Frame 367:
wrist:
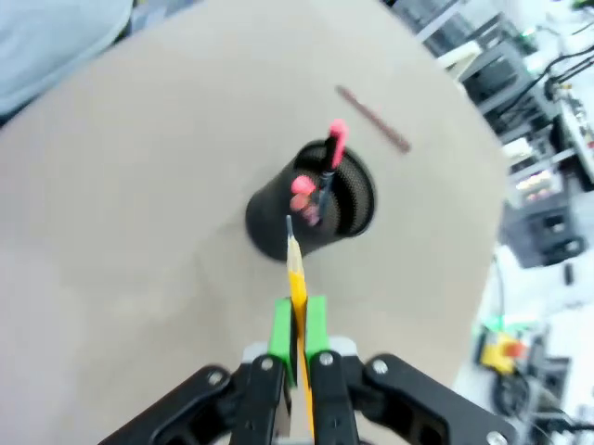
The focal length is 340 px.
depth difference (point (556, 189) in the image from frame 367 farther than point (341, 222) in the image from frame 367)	193.2 centimetres
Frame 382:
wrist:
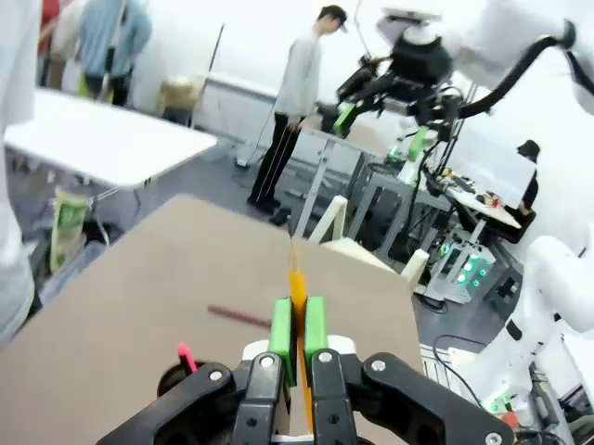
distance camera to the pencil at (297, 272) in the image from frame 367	14.5 centimetres
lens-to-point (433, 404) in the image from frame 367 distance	8.0 centimetres
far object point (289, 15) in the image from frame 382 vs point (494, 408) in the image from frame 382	Point (289, 15) in the image from frame 382
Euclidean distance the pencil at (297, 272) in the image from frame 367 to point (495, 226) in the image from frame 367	55.0 centimetres
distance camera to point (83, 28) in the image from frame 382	185.4 centimetres
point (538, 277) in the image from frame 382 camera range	56.5 centimetres
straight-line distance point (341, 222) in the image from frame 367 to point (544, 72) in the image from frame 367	211.0 centimetres
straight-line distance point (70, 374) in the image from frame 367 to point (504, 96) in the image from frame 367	241.5 centimetres
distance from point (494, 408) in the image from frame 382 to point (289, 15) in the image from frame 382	399.2 centimetres
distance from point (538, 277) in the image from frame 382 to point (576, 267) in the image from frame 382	9.3 centimetres
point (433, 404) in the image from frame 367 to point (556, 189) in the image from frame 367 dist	303.9 centimetres
